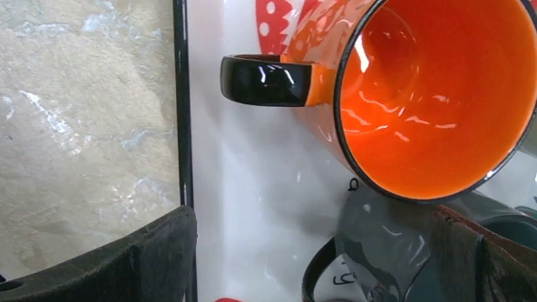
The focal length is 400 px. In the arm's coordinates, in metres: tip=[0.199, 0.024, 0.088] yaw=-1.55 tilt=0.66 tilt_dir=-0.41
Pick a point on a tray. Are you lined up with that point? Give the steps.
Tray: at (269, 180)
Where the gripper would land if lowered straight down: (269, 159)
Error right in the image ≈ 0.000 m
Error up in the image ≈ -0.013 m
Image right, in the arm's axes = (cos(yaw), sin(yaw)) = (cos(-1.55), sin(-1.55)) = (0.021, -1.000)
Image up, in the arm's axes = (-sin(yaw), cos(yaw)) = (1.000, 0.021)
Move = error right * image right + error up * image up = 0.000 * (0.021, -1.000) + (-0.013) * (1.000, 0.021) = (-0.013, 0.000) m
Target = tip + move = (0.199, 0.024) + (-0.013, 0.000) = (0.186, 0.024) m
Length of the move = sqrt((-0.013)^2 + 0.000^2) = 0.013 m
Lined up (within 0.02 m)? 0.013 < 0.02, so yes
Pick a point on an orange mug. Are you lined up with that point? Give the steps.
Orange mug: at (411, 62)
Where the gripper would land if lowered straight down: (269, 159)
Error right in the image ≈ 0.074 m
Error up in the image ≈ 0.052 m
Image right, in the arm's axes = (cos(yaw), sin(yaw)) = (cos(-1.55), sin(-1.55)) = (0.021, -1.000)
Image up, in the arm's axes = (-sin(yaw), cos(yaw)) = (1.000, 0.021)
Move = error right * image right + error up * image up = 0.074 * (0.021, -1.000) + 0.052 * (1.000, 0.021) = (0.054, -0.073) m
Target = tip + move = (0.199, 0.024) + (0.054, -0.073) = (0.253, -0.049) m
Length of the move = sqrt(0.054^2 + (-0.073)^2) = 0.091 m
Lined up (within 0.02 m)? 0.091 >= 0.02, so no
